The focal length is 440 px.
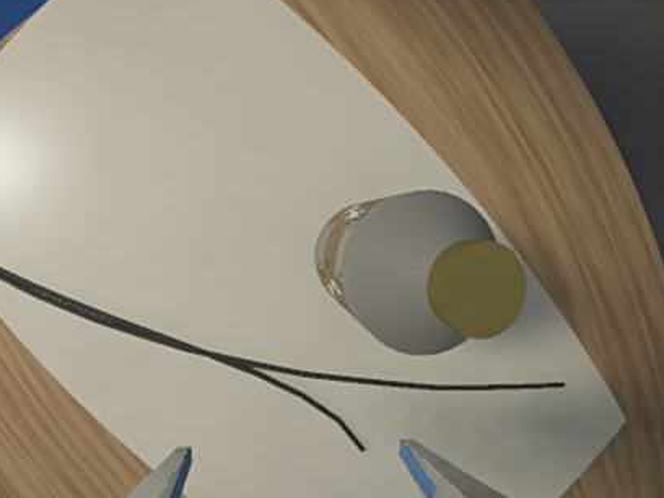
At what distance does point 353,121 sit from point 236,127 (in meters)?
0.074

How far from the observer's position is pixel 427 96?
28.4 centimetres

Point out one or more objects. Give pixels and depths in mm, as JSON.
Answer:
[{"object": "bottle", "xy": [406, 275], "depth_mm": 151}]

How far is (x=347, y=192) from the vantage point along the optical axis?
27.7 centimetres

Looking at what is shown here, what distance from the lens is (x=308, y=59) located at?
26.9 cm

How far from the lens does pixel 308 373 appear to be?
275 millimetres

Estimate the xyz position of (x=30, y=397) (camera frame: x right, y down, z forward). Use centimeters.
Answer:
(-21.1, 10.5, 24.9)

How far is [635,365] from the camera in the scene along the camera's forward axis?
33.0cm

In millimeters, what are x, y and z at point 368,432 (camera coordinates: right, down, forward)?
(27, 125, 288)

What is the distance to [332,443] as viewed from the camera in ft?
0.933

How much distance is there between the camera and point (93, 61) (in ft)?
0.804

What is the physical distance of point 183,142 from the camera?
259 millimetres
